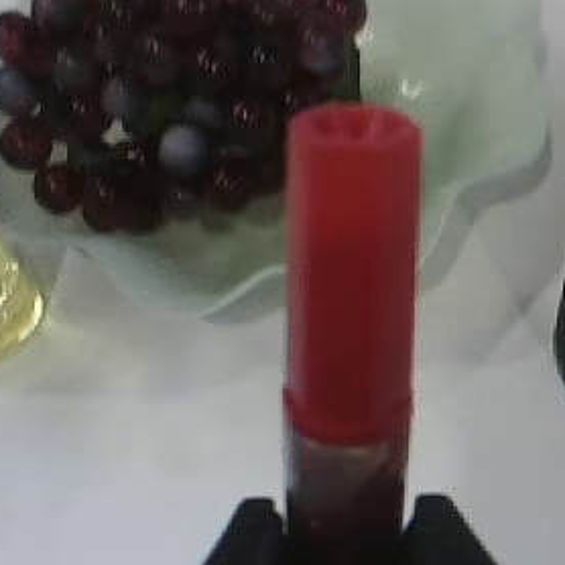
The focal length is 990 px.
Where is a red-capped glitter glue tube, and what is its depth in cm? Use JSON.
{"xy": [354, 153], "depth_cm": 8.9}
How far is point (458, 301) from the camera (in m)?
0.384
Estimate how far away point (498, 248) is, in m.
0.393
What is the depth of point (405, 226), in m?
0.094
